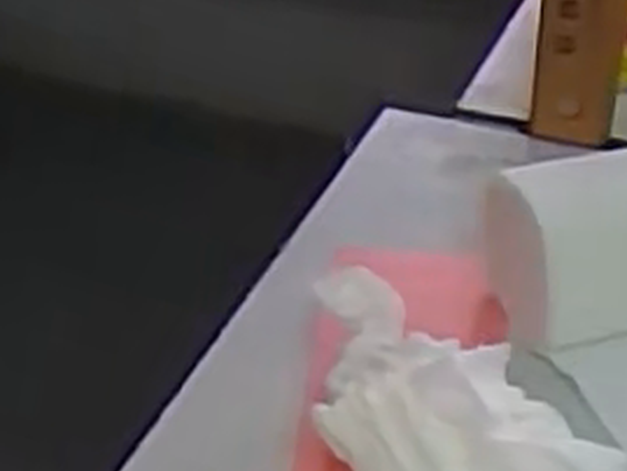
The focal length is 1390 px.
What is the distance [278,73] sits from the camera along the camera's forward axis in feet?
5.22

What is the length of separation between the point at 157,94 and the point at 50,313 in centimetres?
34.7

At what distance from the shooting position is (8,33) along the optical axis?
1.63 metres

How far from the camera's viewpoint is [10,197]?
1.74 metres

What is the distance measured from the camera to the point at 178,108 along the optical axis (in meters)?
1.65

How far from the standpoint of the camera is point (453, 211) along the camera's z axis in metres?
0.39

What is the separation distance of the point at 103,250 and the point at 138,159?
0.458ft

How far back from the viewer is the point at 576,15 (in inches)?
15.48

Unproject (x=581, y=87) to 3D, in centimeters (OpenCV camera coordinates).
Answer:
(7.9, -4.4, 40.8)

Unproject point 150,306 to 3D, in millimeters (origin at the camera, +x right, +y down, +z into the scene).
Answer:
(-209, 91, 1785)

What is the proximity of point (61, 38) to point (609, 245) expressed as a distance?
1.35m

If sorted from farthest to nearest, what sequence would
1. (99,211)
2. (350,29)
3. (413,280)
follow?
(99,211), (350,29), (413,280)

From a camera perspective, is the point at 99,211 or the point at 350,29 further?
the point at 99,211

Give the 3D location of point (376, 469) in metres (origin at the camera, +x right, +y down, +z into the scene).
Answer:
(0.013, 0.049, 0.288)

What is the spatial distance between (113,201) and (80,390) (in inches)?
10.69

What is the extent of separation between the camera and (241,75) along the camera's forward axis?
160.5 centimetres

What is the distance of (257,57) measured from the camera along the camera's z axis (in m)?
1.59

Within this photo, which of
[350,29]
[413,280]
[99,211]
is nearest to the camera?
[413,280]

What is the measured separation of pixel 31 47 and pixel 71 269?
0.30m

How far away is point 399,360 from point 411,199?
0.12m

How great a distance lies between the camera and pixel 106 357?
5.974ft
